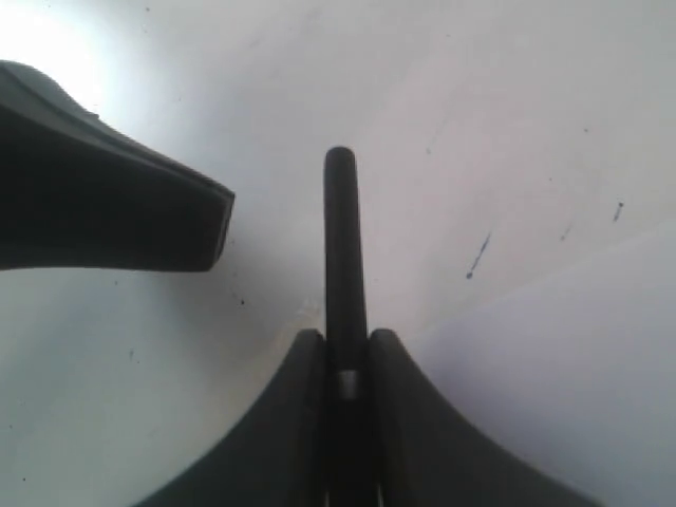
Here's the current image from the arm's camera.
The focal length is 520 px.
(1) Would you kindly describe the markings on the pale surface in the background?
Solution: The pale surface has scattered dark specks and a few short, dark streaks.
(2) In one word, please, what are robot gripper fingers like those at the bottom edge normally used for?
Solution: Grasping
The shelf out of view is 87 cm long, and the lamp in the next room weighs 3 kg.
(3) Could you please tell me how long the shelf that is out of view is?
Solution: The shelf is 87 cm long.
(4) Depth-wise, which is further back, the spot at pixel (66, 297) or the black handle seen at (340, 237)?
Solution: The spot at pixel (66, 297).
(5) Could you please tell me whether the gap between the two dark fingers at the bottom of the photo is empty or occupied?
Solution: The gap is occupied by a slim, dark object.
